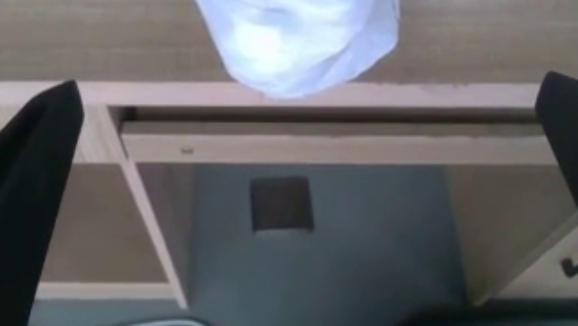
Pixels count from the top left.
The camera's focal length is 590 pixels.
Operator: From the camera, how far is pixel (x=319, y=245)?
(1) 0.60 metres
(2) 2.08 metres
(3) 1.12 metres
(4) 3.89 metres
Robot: (3) 1.12 metres
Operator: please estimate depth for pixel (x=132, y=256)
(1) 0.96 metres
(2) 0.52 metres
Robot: (1) 0.96 metres
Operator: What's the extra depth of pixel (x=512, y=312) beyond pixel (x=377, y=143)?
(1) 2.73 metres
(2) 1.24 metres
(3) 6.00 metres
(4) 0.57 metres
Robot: (4) 0.57 metres
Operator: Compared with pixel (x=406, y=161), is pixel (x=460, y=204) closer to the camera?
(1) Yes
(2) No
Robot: (2) No
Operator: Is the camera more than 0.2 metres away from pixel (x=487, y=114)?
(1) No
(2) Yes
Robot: (2) Yes
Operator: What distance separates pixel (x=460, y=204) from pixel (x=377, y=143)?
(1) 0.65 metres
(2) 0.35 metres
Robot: (1) 0.65 metres
